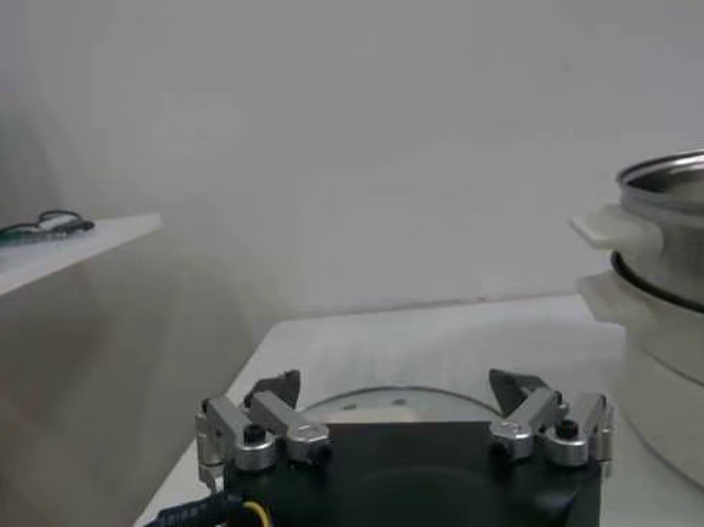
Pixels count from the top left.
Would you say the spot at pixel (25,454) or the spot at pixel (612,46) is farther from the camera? Probably the spot at pixel (25,454).
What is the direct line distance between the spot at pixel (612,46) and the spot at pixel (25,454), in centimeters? approx 125.8 cm
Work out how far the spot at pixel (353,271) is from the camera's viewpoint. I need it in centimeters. Looks like 74.5 cm.
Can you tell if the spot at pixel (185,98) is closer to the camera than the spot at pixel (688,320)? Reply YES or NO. NO
